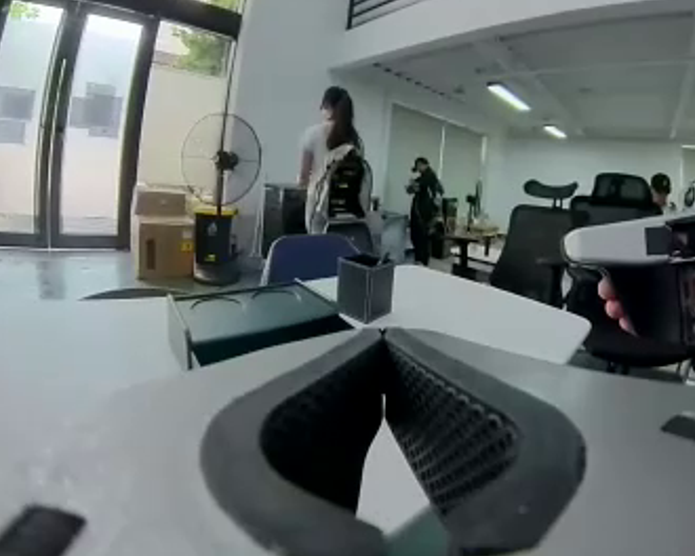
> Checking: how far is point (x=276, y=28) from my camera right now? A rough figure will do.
297 centimeters
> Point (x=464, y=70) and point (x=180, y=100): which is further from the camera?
Point (x=464, y=70)
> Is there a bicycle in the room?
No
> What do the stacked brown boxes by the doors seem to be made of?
Cardboard
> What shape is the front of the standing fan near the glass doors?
Round
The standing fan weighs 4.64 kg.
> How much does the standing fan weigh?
The standing fan weighs 4.64 kg.
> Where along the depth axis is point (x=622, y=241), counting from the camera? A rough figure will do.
18 centimeters
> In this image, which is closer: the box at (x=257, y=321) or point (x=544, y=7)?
The box at (x=257, y=321)
